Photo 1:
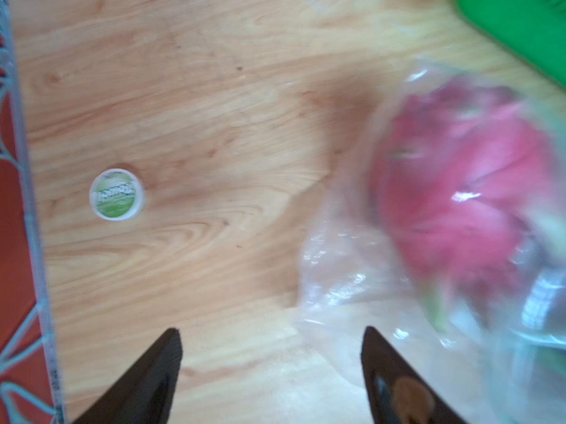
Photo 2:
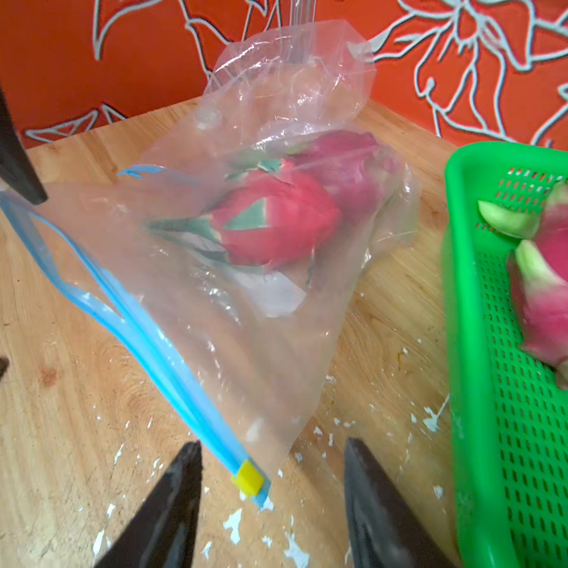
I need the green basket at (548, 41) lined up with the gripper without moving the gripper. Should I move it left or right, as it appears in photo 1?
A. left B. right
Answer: A
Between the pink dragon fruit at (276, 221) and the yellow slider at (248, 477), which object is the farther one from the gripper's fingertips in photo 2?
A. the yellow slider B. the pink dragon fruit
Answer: B
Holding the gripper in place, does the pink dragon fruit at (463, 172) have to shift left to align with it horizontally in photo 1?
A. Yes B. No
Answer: A
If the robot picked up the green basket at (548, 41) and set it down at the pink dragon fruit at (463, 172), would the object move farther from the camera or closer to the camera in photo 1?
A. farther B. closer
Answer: B
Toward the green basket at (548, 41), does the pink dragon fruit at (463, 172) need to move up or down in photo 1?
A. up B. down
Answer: A
